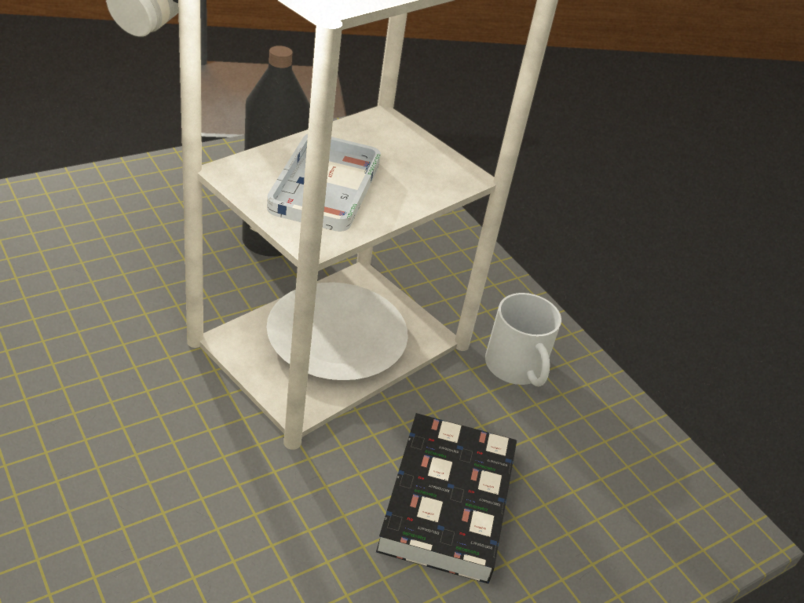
Looking through the camera, the book at [449, 498] is about 104.6 centimetres away.
Of the tray at [341, 183] and the plate at [343, 331], the lower depth value goes to the tray.
From the lens, the mug at [519, 348] is about 120.0 centimetres away.
The 3D distance between the tray at [341, 183] and the plate at [343, 331] comes to 26.9 centimetres.
